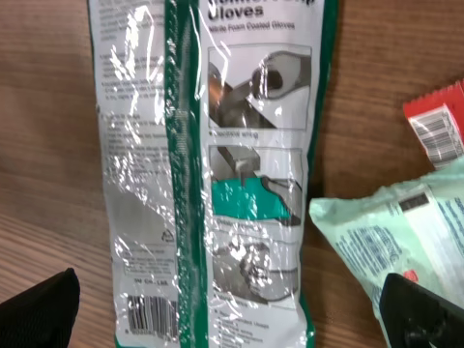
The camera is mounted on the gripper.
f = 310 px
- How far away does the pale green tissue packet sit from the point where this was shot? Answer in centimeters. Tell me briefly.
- I'd estimate 12.8 centimetres.
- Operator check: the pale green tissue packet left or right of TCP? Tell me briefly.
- Right, I think.
